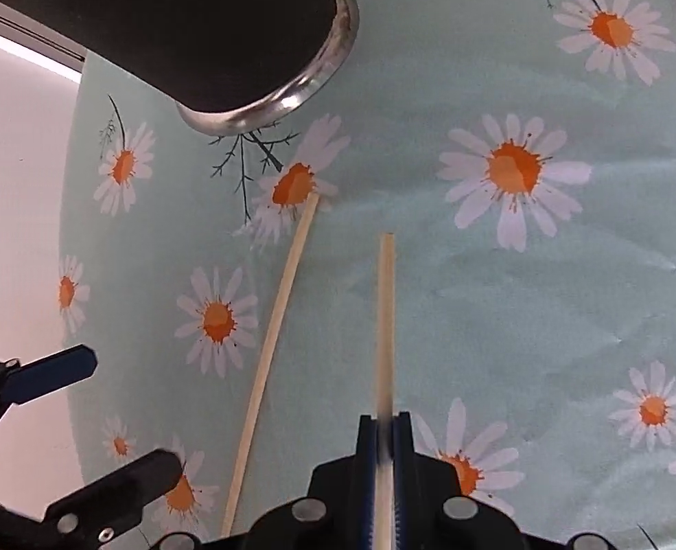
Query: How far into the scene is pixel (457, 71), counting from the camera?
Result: Approximately 6.8 inches
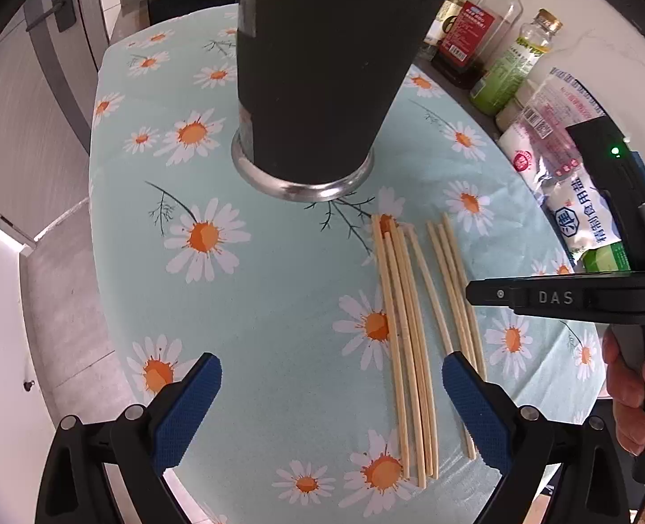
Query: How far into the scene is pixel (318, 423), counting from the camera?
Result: Approximately 5.9 inches
